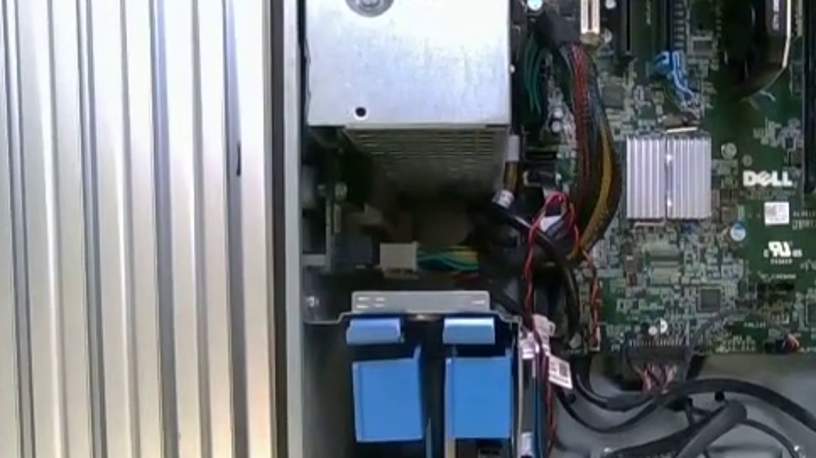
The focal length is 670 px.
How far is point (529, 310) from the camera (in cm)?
29.8
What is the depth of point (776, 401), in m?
0.360
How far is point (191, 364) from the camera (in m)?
0.363
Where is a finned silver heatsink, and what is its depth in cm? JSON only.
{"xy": [669, 164], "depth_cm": 34.3}
